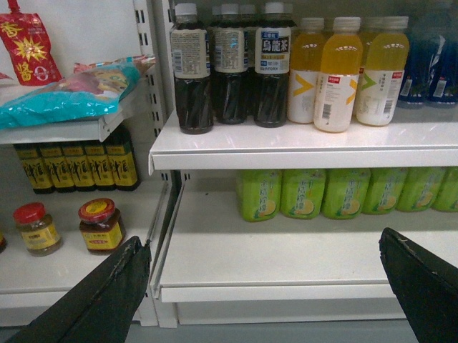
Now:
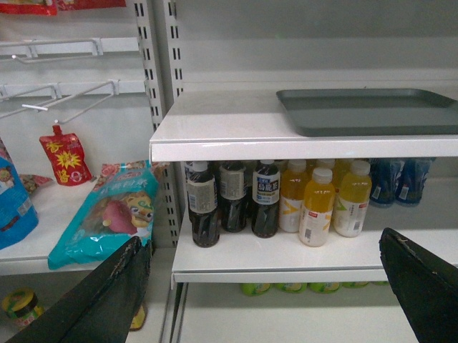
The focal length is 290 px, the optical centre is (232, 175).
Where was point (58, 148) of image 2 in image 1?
[16, 32]
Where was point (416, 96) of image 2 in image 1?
out of view
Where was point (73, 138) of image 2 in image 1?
[35, 19]
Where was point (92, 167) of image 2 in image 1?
[62, 67]
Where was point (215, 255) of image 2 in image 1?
[207, 140]
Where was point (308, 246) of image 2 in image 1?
[326, 133]
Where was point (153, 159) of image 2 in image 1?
out of view
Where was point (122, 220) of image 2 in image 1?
[85, 84]
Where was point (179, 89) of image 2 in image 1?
out of view
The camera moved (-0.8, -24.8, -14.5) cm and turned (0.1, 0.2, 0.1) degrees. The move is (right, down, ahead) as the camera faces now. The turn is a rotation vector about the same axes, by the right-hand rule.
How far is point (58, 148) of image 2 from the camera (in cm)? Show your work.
In image 1: (16, 32)
Lens distortion: small
Without the rotation = (16, 32) rotated by (-0.1, -0.2, -0.1) degrees = (14, 33)
Parallax in y = 33 - 148 = -115 px
Pixels from centre = 33 - 175 = -142 px
Depth = (focal length · move down - pixels from centre · move ahead) / parallax = (290 · (-24.8) - (-142) · (-14.5)) / (-115) = (-7192 - 2059) / (-115) = -9251 / (-115) = 80.4 cm
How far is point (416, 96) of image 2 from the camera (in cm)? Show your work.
In image 1: out of view, so can't triangulate
Estimated depth ≈ 67.8 cm
